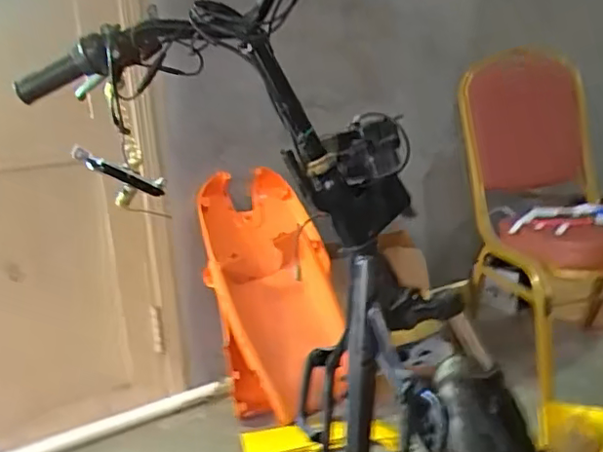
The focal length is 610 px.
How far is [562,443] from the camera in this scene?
1295 mm

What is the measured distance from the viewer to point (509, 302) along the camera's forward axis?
1.998 m

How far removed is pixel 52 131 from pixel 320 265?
0.688 metres

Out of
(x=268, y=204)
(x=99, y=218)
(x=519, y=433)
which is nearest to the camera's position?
(x=519, y=433)

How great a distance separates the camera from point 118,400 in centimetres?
154.1

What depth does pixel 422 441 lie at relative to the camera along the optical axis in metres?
1.004

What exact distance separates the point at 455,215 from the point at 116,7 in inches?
40.62

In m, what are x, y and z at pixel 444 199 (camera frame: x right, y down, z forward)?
(0.408, -0.077, 1.735)

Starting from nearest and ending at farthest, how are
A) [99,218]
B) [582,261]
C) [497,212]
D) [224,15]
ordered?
1. [224,15]
2. [582,261]
3. [99,218]
4. [497,212]

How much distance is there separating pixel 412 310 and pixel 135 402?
36.98 inches

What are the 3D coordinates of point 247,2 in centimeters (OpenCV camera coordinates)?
(-7.1, -29.3, 79.5)

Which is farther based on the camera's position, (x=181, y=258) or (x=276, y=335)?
(x=181, y=258)

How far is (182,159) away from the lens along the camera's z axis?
5.245ft

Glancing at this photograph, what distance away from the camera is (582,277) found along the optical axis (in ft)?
4.426

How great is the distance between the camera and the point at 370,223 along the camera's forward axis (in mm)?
863

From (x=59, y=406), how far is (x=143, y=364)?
22.3 centimetres

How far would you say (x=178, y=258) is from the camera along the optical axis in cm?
167.6

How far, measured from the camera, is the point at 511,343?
6.894 ft

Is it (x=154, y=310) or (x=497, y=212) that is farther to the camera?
(x=497, y=212)

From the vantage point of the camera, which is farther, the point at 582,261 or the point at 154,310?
the point at 154,310

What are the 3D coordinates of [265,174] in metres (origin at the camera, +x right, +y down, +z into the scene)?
(-0.094, -0.135, 1.606)

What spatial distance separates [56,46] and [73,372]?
0.806m

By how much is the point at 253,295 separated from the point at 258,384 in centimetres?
21.2
